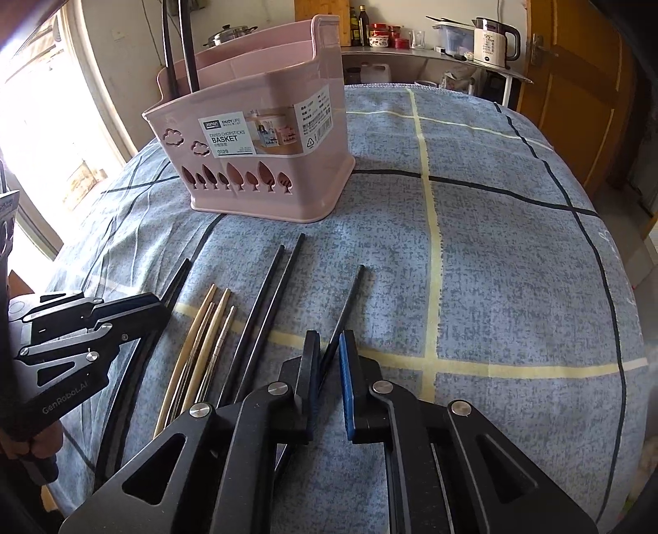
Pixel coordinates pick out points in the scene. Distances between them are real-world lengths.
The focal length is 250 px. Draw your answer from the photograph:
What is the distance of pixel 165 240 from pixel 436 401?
0.765 feet

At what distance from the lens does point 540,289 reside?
11.9 centimetres

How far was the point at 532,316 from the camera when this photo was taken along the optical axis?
112 mm

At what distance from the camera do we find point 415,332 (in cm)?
12.2

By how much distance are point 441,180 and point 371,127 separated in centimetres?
12.4

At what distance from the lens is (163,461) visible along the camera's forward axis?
0.043 metres

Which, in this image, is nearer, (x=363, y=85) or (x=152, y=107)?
(x=152, y=107)

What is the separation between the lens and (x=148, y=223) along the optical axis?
0.687 ft

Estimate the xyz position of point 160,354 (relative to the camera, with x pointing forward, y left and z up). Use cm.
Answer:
(13.3, 10.8, -5.1)

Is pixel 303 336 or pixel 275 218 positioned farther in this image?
pixel 275 218

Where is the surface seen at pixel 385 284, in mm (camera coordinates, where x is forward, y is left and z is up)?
(140, -33, -5)

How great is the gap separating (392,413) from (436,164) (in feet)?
0.702

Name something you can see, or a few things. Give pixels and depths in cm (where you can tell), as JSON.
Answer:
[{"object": "cloth", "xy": [515, 268], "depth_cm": 13.2}, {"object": "single black chopstick", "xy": [181, 274], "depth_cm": 16.7}, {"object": "kettle", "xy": [492, 42]}, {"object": "wooden door", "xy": [576, 95]}, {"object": "pink chopstick basket", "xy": [264, 165], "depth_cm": 15.2}]

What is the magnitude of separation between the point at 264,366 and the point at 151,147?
51.4 cm

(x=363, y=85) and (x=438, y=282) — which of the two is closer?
(x=438, y=282)

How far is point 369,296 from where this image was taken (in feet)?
0.451

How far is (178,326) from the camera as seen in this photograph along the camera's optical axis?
0.468 ft

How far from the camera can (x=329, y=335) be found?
0.421ft
